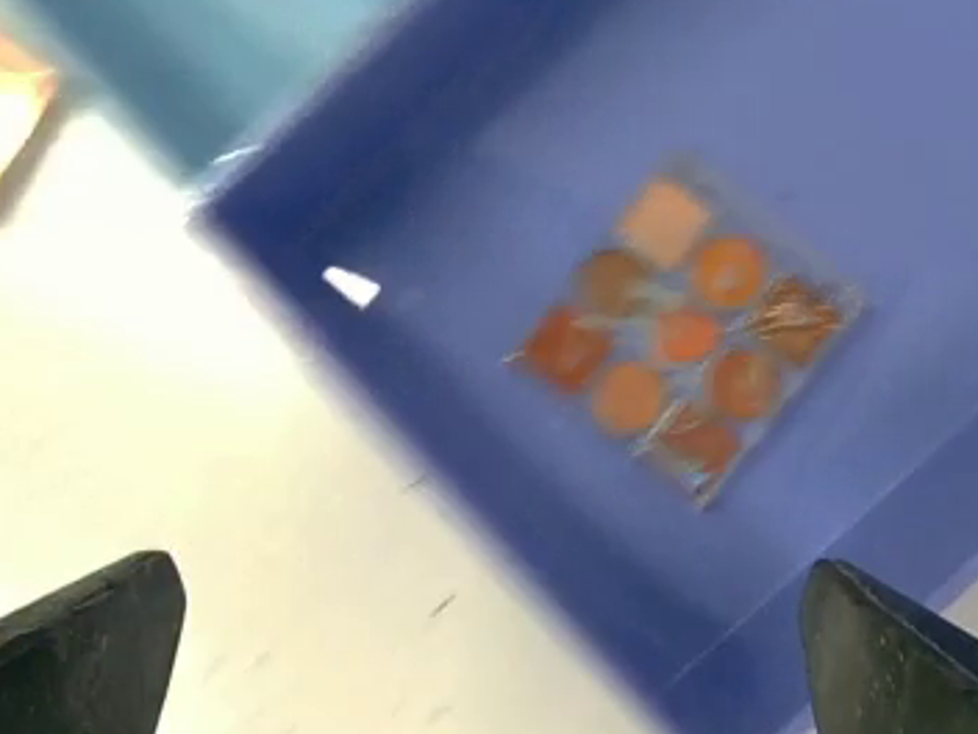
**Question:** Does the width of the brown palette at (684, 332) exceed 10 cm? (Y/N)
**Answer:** N.

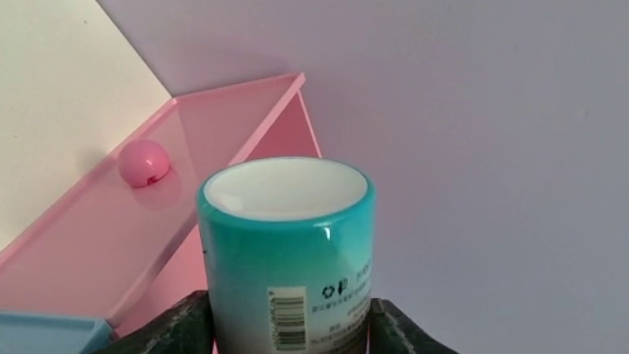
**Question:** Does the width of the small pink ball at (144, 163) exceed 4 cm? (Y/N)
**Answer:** N.

